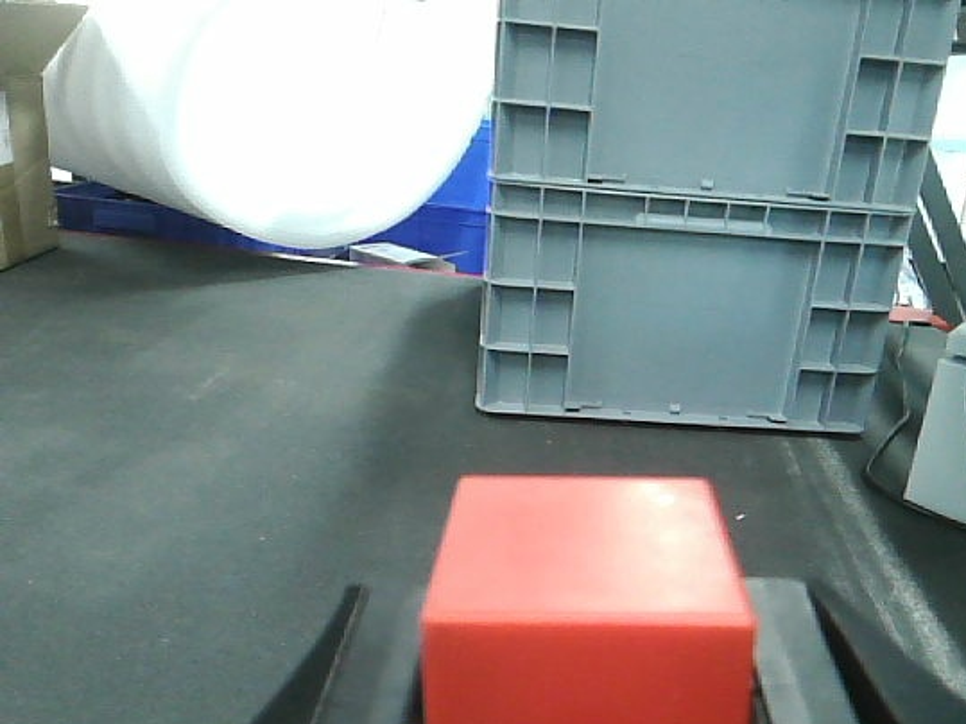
Which image direction, right or left, takes a centred tool toward the grey crate @ 699,232?
(A) left
(B) right
Answer:
B
If one arm comes in from the left edge of the photo and another from the right, which arm is nearer to the grey crate @ 699,232, right or left?
(A) right
(B) left
Answer:
A
